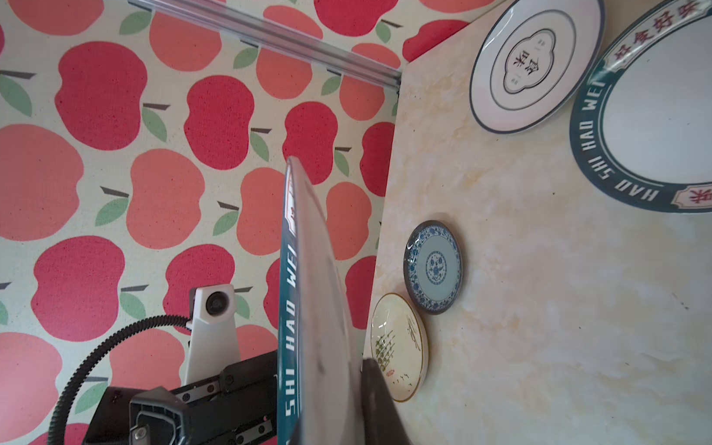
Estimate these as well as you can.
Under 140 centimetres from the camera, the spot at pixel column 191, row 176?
yep
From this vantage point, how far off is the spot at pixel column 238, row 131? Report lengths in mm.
625 millimetres
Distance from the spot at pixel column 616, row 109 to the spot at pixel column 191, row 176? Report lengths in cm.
67.7 centimetres
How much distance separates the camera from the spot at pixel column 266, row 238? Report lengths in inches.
26.5 inches
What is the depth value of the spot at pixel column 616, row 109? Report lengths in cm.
30.4 centimetres
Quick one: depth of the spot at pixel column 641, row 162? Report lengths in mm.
284 millimetres
